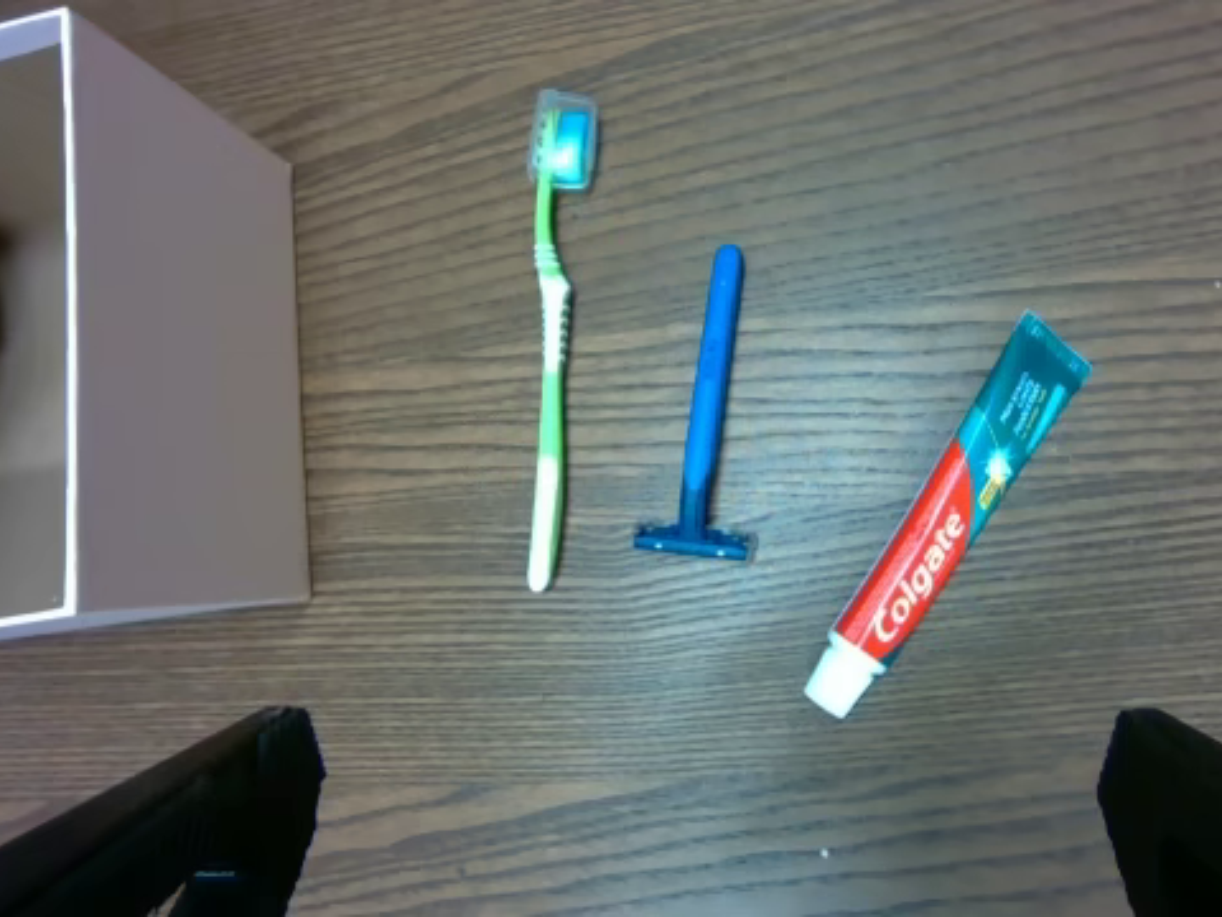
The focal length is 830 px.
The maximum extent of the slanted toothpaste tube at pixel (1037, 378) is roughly 5.7 inches.
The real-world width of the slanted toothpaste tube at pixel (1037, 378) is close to 0.9 inches.
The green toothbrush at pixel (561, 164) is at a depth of 12.5 inches.
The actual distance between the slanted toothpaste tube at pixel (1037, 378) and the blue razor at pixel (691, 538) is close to 5.1 inches.
